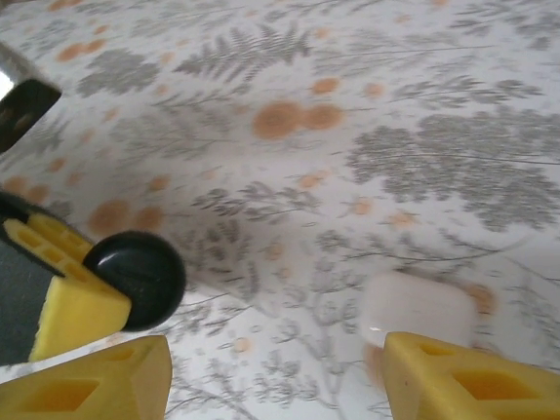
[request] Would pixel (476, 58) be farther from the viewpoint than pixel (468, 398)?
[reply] yes
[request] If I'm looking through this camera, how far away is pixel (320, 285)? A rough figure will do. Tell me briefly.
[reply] About 10 inches.
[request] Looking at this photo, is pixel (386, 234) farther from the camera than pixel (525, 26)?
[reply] no
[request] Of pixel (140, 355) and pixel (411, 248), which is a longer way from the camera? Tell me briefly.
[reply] Pixel (411, 248) is more distant.
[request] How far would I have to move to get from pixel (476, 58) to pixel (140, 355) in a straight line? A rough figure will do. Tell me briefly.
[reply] 14 inches
